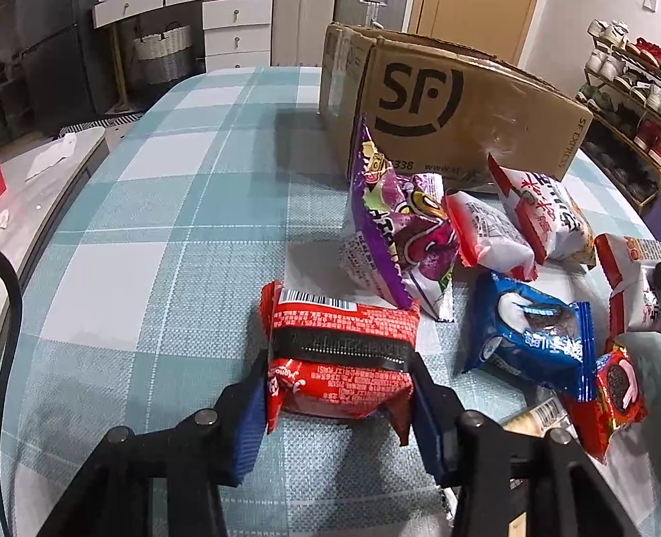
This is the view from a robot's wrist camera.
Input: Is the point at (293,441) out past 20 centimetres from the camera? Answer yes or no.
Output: No
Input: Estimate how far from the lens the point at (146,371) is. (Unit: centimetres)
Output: 13.8 centimetres.
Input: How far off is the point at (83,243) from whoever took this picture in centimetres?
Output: About 19.0 centimetres from the camera.
